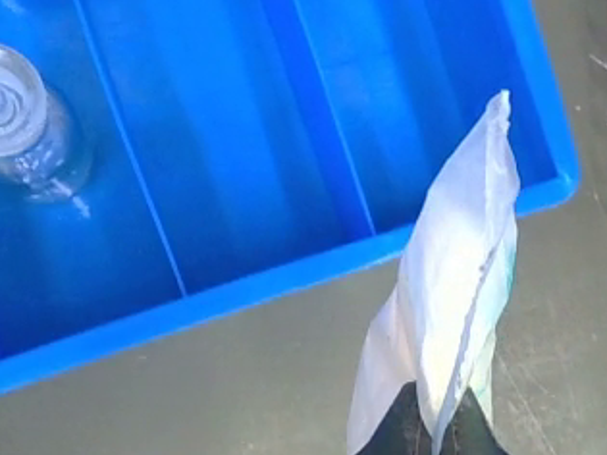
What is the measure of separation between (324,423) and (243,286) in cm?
11.5

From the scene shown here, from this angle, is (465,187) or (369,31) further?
(369,31)

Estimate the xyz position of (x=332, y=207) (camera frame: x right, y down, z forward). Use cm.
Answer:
(1.5, -0.9, 37.9)

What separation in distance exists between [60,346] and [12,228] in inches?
3.86

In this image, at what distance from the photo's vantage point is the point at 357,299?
1.255 feet

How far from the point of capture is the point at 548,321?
0.395m

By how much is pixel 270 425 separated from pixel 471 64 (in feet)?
0.660

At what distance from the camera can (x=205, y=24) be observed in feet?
1.256

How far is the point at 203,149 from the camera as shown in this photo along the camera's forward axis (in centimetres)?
37.6

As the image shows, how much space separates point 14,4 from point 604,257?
0.317 m

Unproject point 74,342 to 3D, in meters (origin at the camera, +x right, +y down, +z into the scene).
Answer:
(-0.081, 0.042, 0.282)

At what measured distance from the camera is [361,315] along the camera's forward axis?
381 mm

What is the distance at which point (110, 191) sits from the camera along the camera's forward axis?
0.368 metres

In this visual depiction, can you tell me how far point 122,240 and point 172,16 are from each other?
0.355 ft

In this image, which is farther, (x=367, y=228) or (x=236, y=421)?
(x=236, y=421)

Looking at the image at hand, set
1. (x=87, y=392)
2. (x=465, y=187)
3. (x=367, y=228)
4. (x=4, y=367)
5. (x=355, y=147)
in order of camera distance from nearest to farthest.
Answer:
(x=465, y=187)
(x=4, y=367)
(x=367, y=228)
(x=87, y=392)
(x=355, y=147)

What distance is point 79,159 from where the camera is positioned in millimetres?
343

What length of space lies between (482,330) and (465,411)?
1.4cm

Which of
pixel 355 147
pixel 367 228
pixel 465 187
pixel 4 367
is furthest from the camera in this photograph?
pixel 355 147

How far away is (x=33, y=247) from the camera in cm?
36.0

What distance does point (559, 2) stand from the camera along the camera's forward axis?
0.416 metres

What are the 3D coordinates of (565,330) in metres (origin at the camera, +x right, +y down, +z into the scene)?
(0.144, 0.056, 0.395)

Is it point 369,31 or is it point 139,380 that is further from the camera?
point 369,31
